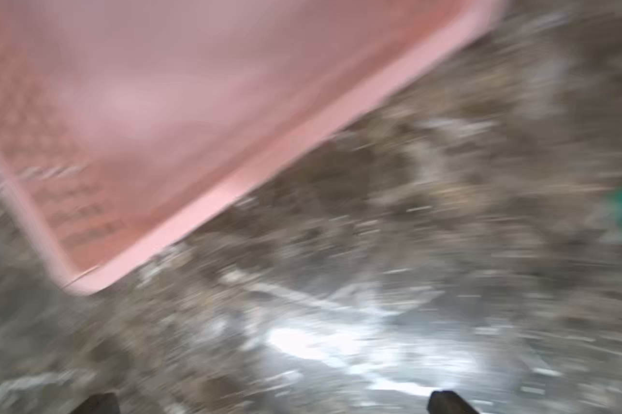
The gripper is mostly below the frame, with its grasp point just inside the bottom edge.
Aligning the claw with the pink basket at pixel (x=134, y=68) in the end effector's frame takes 3.9 inches left and 3.0 inches up.
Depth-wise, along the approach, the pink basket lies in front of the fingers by 7.8 inches.
